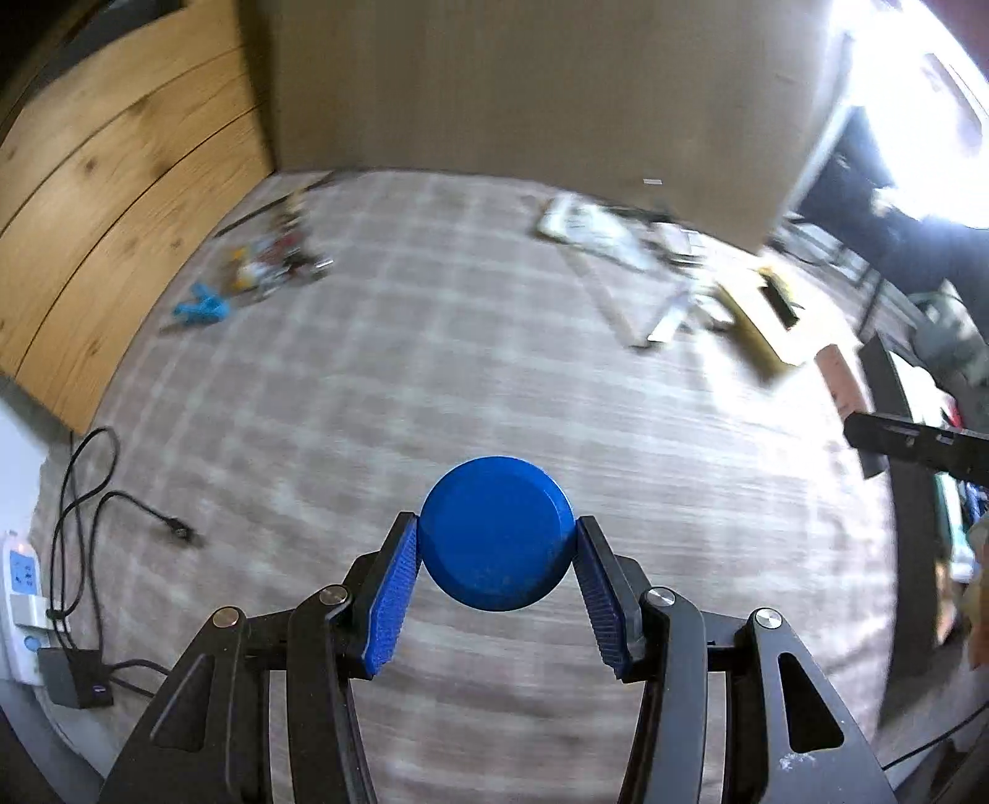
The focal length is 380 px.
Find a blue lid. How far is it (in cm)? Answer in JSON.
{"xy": [496, 523], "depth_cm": 10.4}
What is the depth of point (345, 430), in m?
0.20
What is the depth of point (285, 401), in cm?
20.6
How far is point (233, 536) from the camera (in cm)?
16.7
